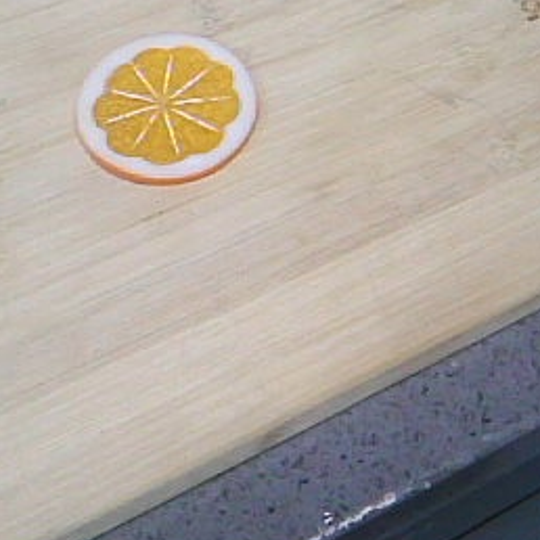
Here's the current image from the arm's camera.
(1) Does the orange at [166, 107] stretch wider than 4 centimeters? Yes or no?
Solution: Yes
(2) Give the depth of the orange at [166, 107] relative to the camera. Measure in centimetres.
Solution: 32.7 centimeters
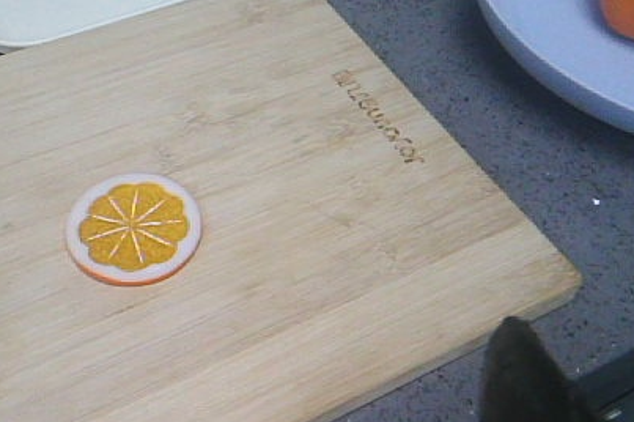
(3) Give the depth of the orange at [132, 229] relative to the camera. Measure in centimetres.
Solution: 32.7 centimeters
